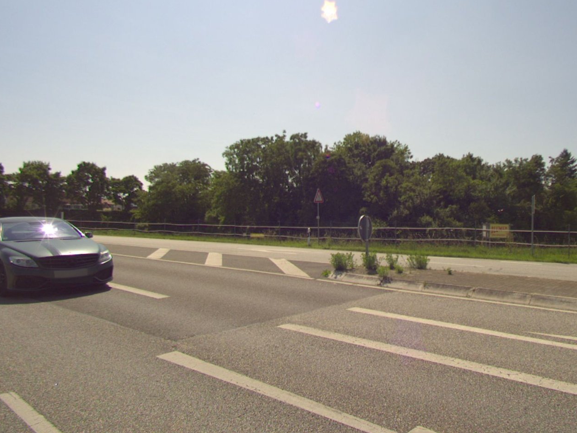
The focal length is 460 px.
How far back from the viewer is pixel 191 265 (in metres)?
13.8

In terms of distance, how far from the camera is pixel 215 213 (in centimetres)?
8115

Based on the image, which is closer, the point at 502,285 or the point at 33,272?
the point at 502,285

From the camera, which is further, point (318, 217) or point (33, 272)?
point (318, 217)

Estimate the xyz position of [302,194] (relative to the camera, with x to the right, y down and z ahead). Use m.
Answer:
(2.13, -3.10, 67.17)

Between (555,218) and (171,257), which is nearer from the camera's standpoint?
(171,257)

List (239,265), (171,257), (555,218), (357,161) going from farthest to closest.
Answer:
(357,161) → (555,218) → (171,257) → (239,265)

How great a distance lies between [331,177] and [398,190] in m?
9.33

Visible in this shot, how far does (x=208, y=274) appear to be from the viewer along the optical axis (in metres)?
11.5

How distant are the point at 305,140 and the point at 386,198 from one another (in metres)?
20.0

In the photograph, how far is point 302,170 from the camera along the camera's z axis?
69.6 metres

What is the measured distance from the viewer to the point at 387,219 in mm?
60763

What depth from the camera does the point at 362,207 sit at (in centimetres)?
6013

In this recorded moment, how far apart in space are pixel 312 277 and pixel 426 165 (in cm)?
5876

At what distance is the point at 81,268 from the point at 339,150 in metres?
66.3

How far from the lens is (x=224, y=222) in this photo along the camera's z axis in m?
77.3

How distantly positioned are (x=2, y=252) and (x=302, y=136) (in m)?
61.8

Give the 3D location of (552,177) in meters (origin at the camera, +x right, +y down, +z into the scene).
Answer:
(37.70, -5.47, 62.20)

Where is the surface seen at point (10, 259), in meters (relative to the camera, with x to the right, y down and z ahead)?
(-5.58, 0.83, 9.91)

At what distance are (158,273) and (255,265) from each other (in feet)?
9.47

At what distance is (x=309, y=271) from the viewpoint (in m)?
11.9

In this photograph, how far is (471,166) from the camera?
67.6 m

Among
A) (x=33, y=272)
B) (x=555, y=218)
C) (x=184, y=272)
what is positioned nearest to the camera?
(x=33, y=272)
